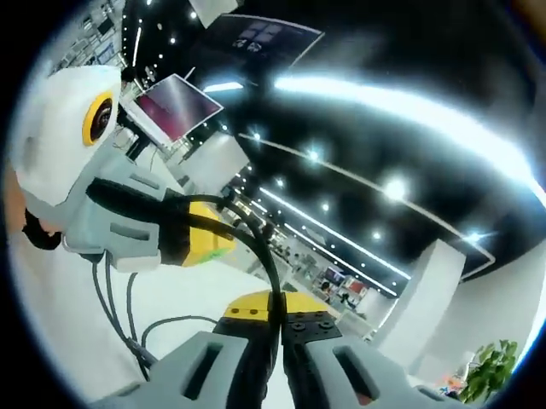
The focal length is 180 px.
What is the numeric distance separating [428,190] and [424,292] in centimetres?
149.4

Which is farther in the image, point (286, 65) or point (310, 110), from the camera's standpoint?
point (310, 110)

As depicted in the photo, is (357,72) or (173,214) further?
(357,72)

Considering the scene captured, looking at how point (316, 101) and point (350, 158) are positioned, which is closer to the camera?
point (316, 101)

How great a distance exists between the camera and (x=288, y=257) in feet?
16.376

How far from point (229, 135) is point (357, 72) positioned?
3.642m

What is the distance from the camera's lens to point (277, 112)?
306.6 cm

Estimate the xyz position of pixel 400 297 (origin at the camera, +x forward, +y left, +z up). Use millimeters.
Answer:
(2218, -1907, -1525)

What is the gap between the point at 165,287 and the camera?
0.224 m

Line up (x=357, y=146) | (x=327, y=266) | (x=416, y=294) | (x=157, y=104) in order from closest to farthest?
(x=157, y=104), (x=416, y=294), (x=357, y=146), (x=327, y=266)

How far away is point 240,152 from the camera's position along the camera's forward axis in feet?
15.393

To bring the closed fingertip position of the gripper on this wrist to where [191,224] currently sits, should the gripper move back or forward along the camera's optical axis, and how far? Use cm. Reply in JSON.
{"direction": "back", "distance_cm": 2.2}

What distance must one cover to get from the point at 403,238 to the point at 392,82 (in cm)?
305.0

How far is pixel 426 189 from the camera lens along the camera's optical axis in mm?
2066

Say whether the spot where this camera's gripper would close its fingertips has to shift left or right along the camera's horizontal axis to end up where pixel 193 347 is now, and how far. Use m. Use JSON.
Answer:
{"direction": "left", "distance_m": 0.044}

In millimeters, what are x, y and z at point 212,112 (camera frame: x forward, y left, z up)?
(542, 254, 328)

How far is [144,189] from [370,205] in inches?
147.13

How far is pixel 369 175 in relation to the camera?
277.9cm

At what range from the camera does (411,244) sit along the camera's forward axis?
3.095 metres

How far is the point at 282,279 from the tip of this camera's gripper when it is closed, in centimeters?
217.0

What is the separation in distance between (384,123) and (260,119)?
2.540 m

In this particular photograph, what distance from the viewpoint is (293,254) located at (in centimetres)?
502.1

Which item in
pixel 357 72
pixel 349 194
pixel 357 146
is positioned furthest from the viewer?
pixel 349 194

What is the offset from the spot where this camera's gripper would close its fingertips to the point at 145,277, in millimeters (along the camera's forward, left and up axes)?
(72, 223, -56)

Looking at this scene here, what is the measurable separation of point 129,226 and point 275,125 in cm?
371.5

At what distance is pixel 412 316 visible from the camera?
64.38 inches

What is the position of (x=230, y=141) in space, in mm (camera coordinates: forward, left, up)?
(4333, 1370, 1626)
